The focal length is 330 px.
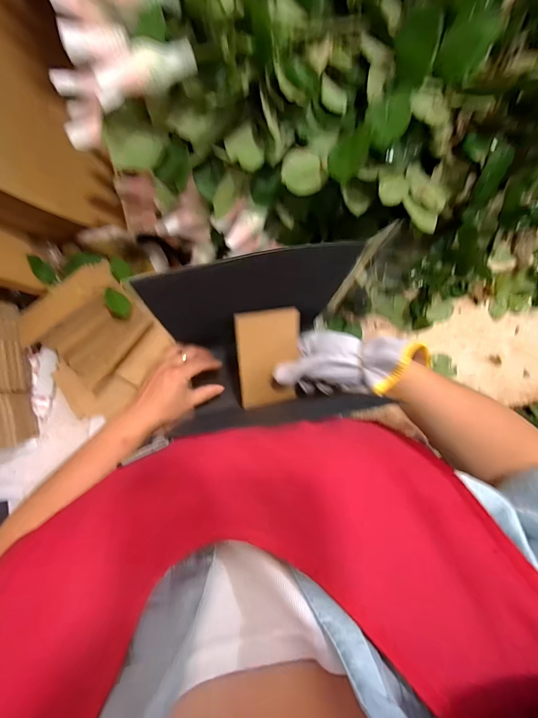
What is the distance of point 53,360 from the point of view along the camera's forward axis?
53.0 cm

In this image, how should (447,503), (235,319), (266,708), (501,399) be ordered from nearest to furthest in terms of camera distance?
1. (266,708)
2. (447,503)
3. (235,319)
4. (501,399)

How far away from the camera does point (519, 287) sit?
0.591 meters

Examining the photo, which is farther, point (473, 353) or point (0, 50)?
point (473, 353)

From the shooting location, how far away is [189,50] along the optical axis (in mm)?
283

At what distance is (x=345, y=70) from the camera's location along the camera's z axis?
337 millimetres

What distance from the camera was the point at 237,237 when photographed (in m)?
0.421

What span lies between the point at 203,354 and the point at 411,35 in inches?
16.26

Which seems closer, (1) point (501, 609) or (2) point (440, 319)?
(1) point (501, 609)

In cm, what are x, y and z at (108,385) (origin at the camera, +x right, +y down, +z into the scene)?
(-26.4, 4.3, 53.6)

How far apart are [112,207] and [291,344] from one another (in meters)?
0.391

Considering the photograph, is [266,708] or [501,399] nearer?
[266,708]

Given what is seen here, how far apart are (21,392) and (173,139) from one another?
1.450 feet

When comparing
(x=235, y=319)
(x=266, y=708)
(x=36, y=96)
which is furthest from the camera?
(x=36, y=96)

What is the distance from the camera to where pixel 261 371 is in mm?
444

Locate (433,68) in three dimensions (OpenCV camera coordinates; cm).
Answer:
(16.6, -29.2, 32.8)

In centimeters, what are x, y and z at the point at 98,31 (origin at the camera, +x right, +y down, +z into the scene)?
(-15.5, -29.7, 29.5)

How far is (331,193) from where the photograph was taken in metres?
0.409

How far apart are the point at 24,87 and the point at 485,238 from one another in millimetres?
747

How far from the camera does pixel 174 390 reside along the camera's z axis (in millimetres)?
416

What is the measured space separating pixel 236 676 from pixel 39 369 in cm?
54.1

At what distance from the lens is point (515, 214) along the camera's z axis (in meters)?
0.540

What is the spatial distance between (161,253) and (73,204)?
0.468ft
